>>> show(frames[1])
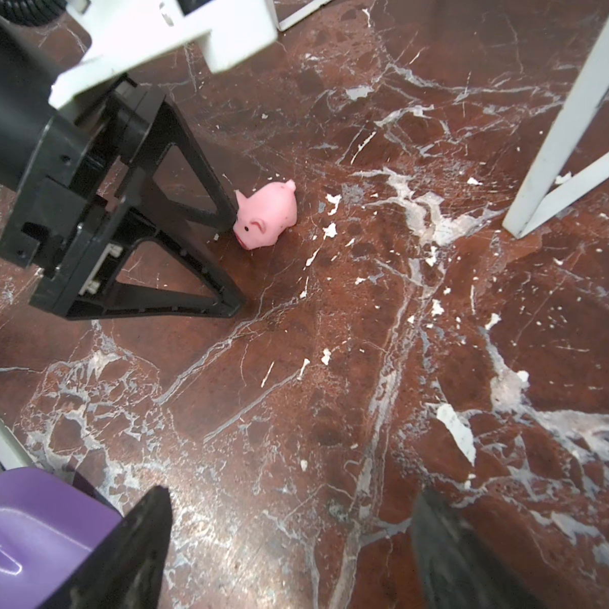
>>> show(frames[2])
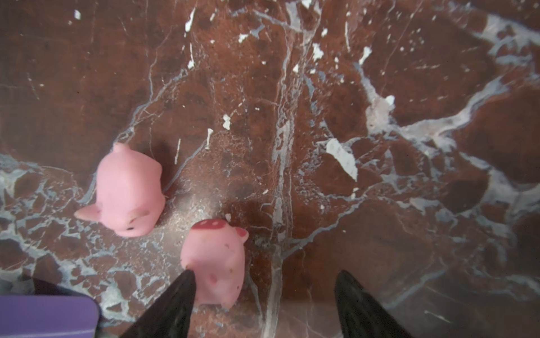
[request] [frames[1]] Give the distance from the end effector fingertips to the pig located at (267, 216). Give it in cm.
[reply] 16.9
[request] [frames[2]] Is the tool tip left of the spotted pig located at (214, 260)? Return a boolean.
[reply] False
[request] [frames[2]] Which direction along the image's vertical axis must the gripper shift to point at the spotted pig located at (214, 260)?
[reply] up
